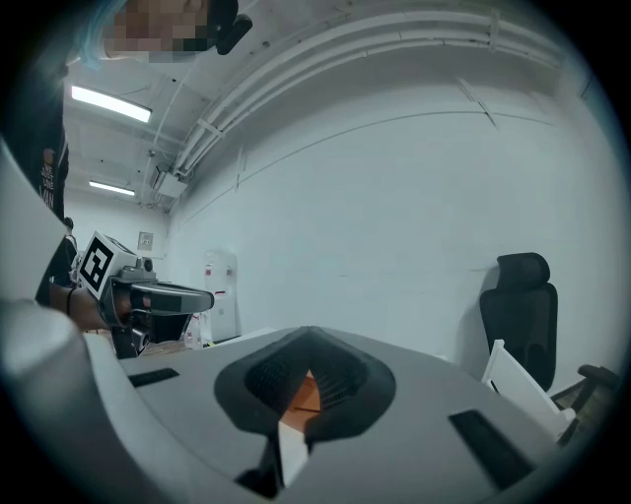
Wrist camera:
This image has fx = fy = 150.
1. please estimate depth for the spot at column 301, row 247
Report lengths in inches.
Roughly 41 inches from the viewpoint.
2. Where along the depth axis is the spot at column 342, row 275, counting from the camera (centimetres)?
Depth: 88 centimetres.
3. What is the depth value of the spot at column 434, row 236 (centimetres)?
The spot at column 434, row 236 sits about 66 centimetres away.
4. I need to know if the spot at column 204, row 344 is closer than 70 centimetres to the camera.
No.
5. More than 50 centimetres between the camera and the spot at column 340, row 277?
Yes.
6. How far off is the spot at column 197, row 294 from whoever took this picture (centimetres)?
The depth is 16 centimetres.
